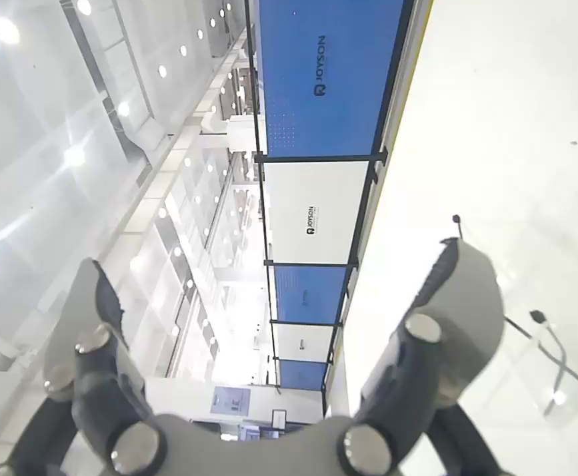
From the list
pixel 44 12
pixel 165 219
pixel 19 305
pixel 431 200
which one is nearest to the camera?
pixel 431 200

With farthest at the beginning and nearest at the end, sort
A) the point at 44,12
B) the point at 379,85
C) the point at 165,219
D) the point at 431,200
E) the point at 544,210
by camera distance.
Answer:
the point at 165,219, the point at 44,12, the point at 379,85, the point at 431,200, the point at 544,210

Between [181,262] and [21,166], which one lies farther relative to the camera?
[181,262]

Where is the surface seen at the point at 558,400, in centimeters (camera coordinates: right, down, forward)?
(15.0, 9.2, 18.0)

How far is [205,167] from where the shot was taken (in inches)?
313.47

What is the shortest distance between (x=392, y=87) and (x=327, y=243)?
1613mm

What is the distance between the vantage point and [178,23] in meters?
8.118

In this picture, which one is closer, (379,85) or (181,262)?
(379,85)

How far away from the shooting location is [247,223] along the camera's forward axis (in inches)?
300.14

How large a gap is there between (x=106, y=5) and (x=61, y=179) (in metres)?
4.003

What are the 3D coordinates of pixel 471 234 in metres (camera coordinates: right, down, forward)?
(0.154, -0.002, 0.271)

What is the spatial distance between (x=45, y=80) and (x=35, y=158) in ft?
4.506

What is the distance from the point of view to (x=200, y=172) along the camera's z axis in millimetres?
7886

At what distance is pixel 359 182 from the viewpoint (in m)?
2.804

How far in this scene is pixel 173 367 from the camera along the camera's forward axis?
21.691 feet

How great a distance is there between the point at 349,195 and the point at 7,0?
5.977 m

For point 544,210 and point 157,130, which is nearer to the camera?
point 544,210

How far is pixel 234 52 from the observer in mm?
10026

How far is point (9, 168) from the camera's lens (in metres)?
4.060

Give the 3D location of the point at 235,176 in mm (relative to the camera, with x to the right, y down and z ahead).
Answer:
(-1414, -1647, 8062)

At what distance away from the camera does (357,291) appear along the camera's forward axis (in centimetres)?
71.9

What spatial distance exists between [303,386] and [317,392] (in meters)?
0.274

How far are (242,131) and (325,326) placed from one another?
236.51 inches
